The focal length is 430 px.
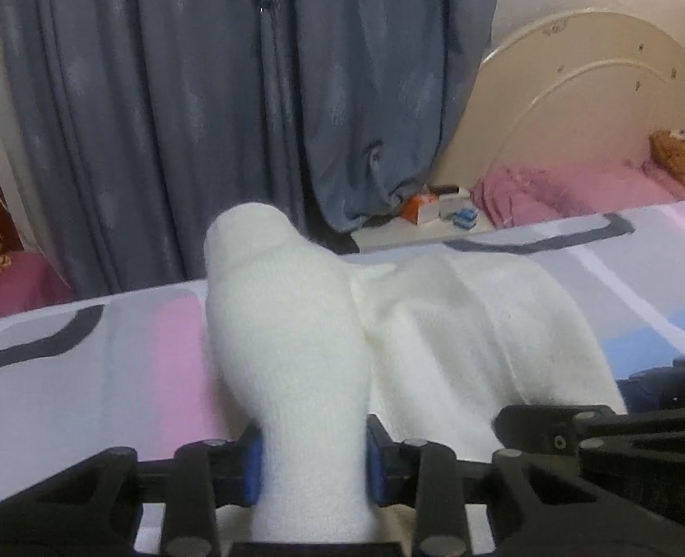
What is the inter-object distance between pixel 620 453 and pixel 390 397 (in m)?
0.089

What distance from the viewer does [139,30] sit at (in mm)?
814

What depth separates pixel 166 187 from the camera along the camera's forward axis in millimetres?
1032

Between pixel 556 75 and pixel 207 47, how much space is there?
105.1cm

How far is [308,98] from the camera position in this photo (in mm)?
1008

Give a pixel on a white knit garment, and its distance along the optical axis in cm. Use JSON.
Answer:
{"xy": [305, 346], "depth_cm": 14.8}

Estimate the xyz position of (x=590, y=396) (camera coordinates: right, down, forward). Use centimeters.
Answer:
(10.2, 4.5, 15.0)

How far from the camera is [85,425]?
0.212m

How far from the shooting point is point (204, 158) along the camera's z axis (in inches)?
40.88

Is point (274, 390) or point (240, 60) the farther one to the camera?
point (240, 60)

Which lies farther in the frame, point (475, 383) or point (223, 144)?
point (223, 144)

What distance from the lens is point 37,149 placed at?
0.864 metres

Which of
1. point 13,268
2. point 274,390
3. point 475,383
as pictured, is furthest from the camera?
point 13,268

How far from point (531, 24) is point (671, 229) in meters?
1.009

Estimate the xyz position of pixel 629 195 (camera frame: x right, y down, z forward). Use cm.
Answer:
(94.9, -29.9, 118.2)

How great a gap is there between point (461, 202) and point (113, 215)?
96.9 cm

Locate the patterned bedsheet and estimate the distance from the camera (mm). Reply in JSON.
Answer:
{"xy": [38, 381], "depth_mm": 240}

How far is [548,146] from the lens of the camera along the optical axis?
129.3cm

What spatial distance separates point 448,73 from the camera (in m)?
1.022
